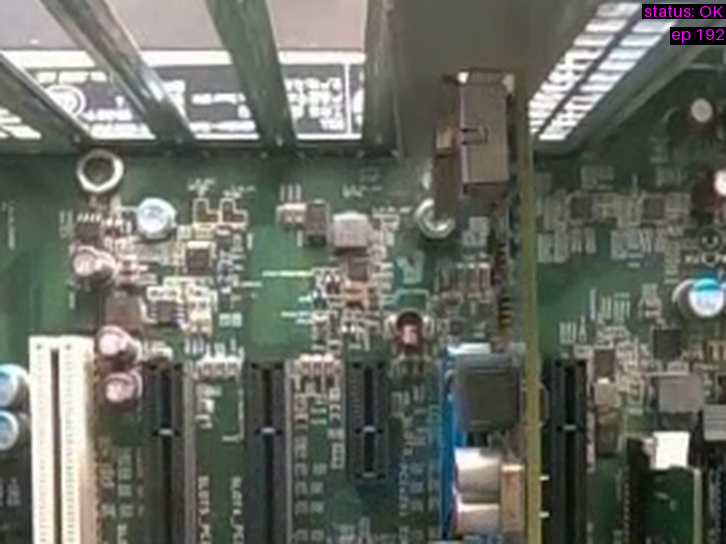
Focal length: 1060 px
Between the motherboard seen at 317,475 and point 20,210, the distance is eight centimetres.
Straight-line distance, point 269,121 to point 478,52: seven centimetres.
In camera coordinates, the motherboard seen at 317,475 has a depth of twenty-two centimetres.
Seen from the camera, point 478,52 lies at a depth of fourteen centimetres.
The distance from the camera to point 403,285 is twenty-two centimetres.
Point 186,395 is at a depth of twenty-one centimetres.
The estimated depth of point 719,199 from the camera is twenty-two centimetres.
